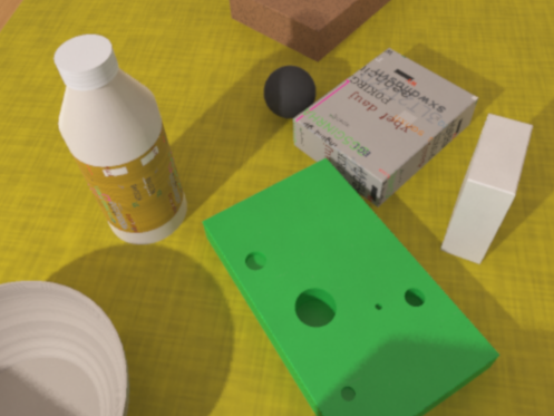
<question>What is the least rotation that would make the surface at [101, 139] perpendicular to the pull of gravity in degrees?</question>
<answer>62°</answer>
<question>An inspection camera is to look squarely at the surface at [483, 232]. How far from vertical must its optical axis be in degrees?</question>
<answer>90°</answer>
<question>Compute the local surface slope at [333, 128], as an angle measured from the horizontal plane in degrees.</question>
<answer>0°</answer>
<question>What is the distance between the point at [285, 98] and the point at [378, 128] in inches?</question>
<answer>2.9 inches</answer>
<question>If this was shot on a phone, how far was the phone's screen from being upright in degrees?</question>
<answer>56°</answer>
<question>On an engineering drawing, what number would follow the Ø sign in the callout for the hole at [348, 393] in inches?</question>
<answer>0.3 inches</answer>
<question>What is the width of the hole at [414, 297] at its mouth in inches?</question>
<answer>0.5 inches</answer>
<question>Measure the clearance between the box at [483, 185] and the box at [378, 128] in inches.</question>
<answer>1.2 inches</answer>
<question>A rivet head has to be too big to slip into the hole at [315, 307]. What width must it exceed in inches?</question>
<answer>1.0 inches</answer>
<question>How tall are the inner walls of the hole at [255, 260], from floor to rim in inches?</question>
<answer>0.2 inches</answer>
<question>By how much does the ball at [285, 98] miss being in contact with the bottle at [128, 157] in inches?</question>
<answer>3.7 inches</answer>
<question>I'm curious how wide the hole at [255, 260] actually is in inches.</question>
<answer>0.5 inches</answer>
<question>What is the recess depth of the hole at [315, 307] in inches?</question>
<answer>0.7 inches</answer>
